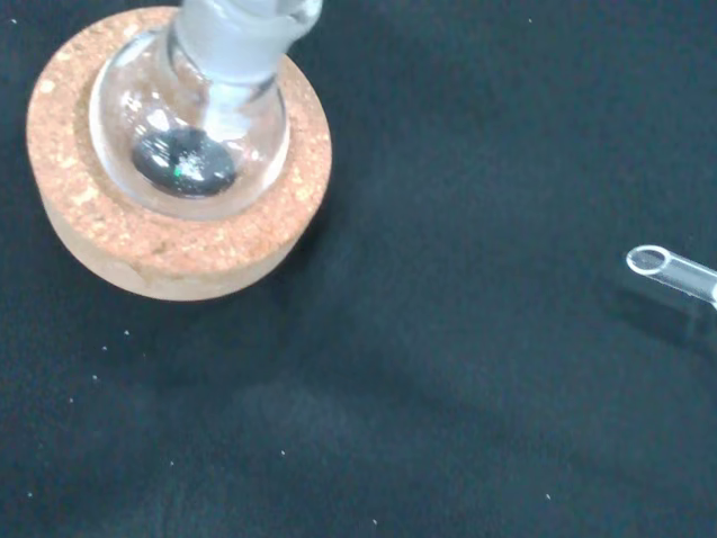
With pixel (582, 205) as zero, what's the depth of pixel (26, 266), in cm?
-6.9 cm
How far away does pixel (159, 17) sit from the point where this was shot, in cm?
19.6 cm
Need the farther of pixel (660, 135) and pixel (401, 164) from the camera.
pixel (660, 135)
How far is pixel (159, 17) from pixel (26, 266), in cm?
7.9 cm
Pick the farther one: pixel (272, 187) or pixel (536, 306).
pixel (536, 306)
